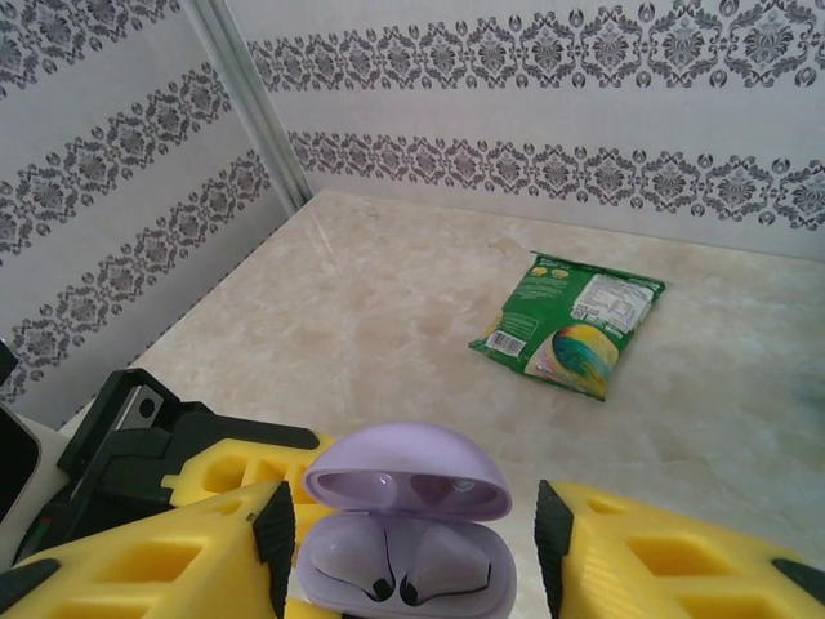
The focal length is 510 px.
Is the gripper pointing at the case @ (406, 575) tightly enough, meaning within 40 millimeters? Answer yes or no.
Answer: Yes.
